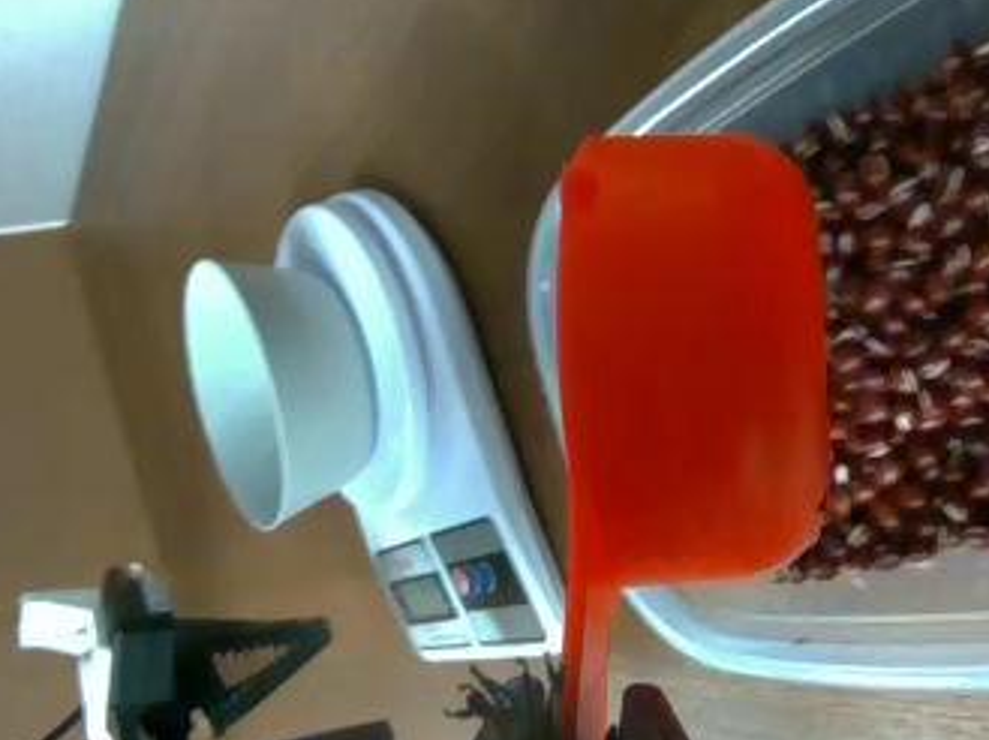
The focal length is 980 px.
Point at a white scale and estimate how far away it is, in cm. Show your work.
Location: (467, 570)
Edge pixels: (332, 196), (494, 656)
Apparent span = √((494 − 332)² + (656 − 196)²) = 488 px
Real span ≈ 21.5 cm
Distance = focal length × real span ÷ apparent span = 980 × 21.5 ÷ 488 = 43.2 cm
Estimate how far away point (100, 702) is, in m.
0.397
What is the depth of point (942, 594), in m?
0.184
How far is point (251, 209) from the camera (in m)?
0.617
